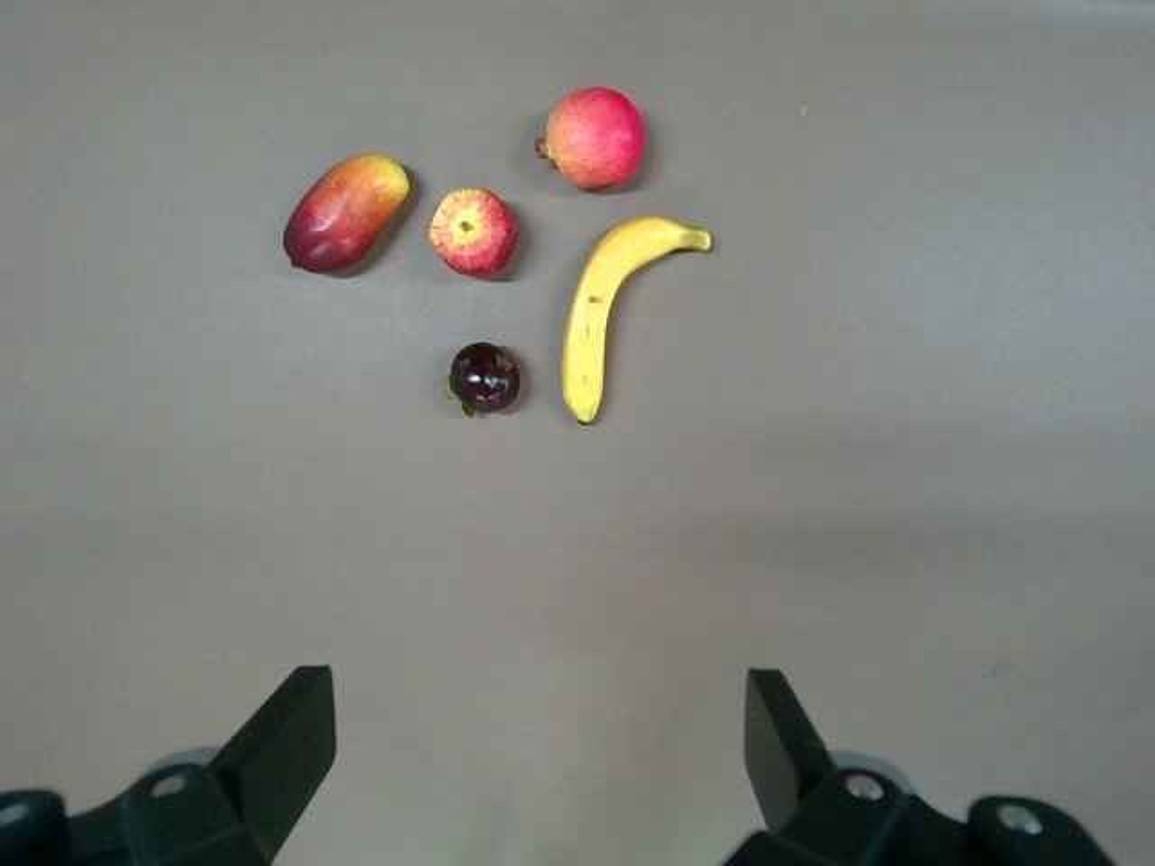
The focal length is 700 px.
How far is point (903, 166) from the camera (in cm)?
58.7
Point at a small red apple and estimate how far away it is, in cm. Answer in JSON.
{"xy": [475, 226], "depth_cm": 55.4}
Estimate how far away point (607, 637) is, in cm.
65.6
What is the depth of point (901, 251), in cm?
59.6
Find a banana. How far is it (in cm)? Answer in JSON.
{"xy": [639, 242], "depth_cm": 57.5}
